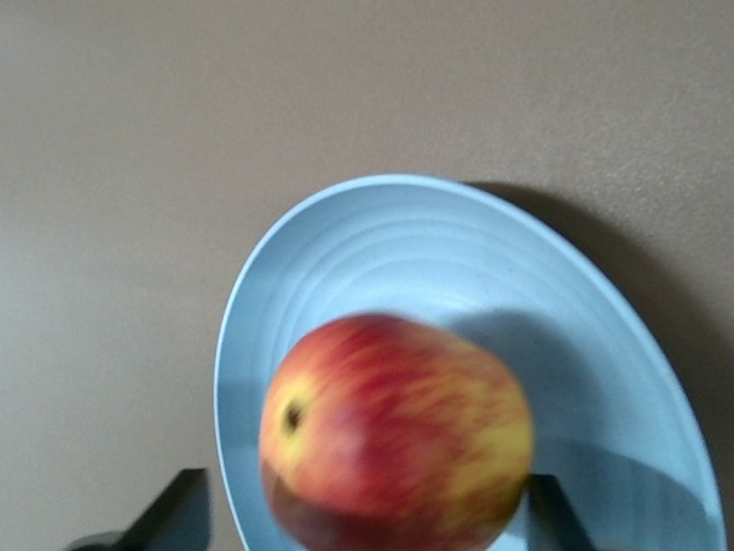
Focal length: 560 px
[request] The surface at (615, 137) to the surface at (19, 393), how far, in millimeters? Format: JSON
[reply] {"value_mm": 538}
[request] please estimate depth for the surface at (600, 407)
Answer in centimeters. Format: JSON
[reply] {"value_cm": 14.7}
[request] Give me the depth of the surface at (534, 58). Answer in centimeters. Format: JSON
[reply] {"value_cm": 16.3}
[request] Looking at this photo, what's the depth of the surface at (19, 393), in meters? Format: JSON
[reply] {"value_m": 0.509}
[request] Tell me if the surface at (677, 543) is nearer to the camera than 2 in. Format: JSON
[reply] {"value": false}
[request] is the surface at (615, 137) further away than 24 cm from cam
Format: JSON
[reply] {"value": false}
